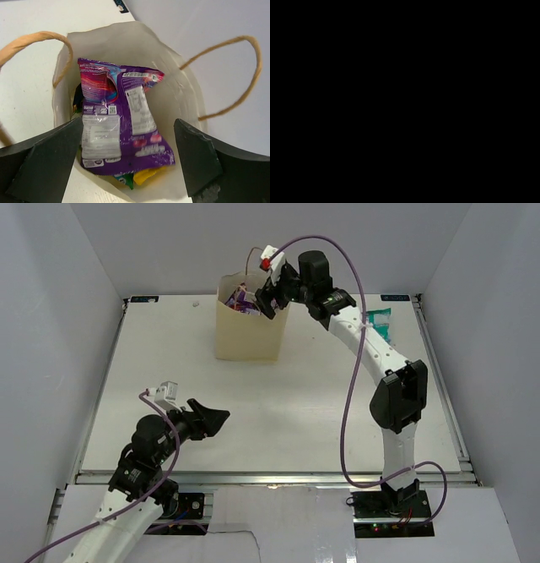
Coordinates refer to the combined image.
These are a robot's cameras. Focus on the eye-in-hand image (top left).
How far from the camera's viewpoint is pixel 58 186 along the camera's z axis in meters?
0.10

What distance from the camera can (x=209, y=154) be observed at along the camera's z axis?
0.275 feet

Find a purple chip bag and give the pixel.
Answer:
[123, 122]

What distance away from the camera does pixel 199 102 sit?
0.23m

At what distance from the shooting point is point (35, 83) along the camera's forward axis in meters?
0.42

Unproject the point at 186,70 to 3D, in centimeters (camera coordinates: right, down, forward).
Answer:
(7.8, -5.0, 24.6)

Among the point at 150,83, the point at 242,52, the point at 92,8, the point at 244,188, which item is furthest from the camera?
the point at 92,8

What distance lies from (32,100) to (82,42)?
28.2cm

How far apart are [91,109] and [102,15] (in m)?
0.48

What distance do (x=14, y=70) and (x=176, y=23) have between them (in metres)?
0.45

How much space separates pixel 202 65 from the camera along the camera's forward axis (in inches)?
16.97

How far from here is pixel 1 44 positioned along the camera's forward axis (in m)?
0.44

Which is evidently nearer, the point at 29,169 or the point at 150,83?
the point at 29,169

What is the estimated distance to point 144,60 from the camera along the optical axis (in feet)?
0.93

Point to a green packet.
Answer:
[127,182]

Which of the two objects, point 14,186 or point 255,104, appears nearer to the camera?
point 14,186

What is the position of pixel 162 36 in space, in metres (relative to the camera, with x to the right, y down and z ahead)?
(0.086, -0.214, 0.523)

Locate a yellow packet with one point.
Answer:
(147, 174)

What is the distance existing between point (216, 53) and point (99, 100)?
0.32m

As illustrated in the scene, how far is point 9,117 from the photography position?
379 mm
